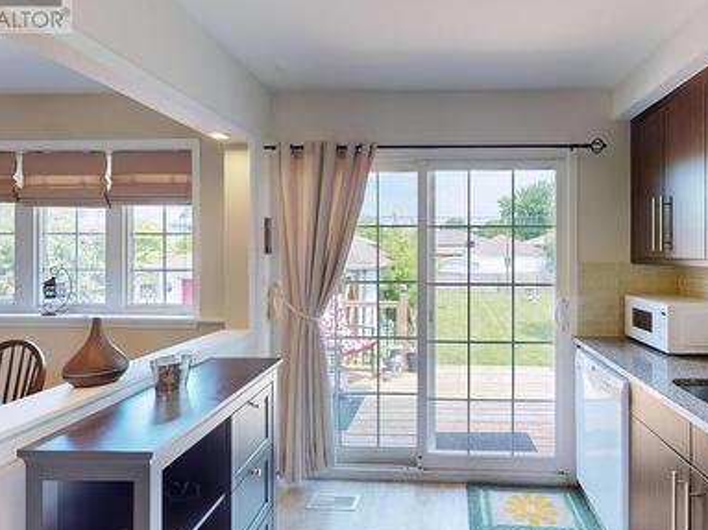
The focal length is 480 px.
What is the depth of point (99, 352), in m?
1.653
